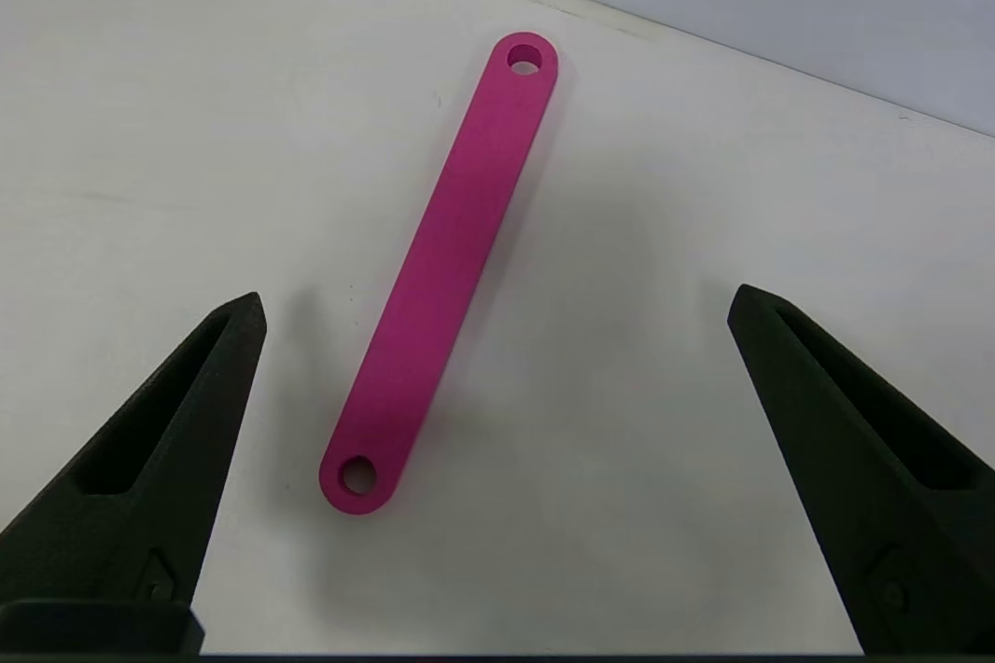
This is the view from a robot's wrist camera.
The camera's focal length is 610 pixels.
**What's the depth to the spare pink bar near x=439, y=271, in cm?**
14.8

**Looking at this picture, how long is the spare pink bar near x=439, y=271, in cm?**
13.2

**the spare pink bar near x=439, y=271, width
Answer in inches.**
0.7

